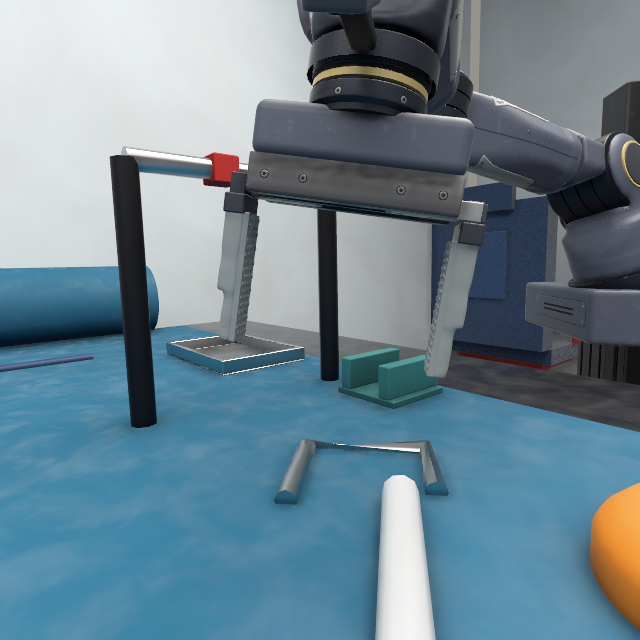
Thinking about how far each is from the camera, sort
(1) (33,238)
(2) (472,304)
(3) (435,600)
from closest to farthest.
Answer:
1. (3) (435,600)
2. (1) (33,238)
3. (2) (472,304)

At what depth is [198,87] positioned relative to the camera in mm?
1408

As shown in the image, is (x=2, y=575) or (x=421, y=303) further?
(x=421, y=303)

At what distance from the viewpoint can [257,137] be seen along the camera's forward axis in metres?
0.23

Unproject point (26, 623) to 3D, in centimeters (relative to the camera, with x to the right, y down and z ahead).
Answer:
(-13.2, 13.6, 19.7)

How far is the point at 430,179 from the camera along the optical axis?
21.7 centimetres

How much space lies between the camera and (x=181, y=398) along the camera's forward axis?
0.53 meters

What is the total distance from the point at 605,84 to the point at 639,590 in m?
2.54

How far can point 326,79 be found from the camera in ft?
0.72

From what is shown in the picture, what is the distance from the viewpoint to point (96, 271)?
3.299 feet

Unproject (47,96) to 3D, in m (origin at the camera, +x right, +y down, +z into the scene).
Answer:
(-0.715, -0.587, 1.153)

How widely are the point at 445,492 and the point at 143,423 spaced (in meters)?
0.29

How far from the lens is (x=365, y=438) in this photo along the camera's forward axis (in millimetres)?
396

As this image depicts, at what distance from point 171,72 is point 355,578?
151.4cm

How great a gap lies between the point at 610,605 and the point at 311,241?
5.319ft

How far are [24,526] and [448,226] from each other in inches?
84.23

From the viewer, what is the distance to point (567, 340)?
2.13m

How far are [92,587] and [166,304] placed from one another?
1.25 m

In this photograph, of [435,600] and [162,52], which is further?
[162,52]

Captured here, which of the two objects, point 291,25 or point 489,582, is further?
point 291,25

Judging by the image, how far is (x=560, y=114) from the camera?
87.30 inches

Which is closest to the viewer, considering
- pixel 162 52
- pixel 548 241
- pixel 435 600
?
pixel 435 600

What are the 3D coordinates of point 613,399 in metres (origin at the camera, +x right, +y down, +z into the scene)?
(0.340, 0.092, 0.508)
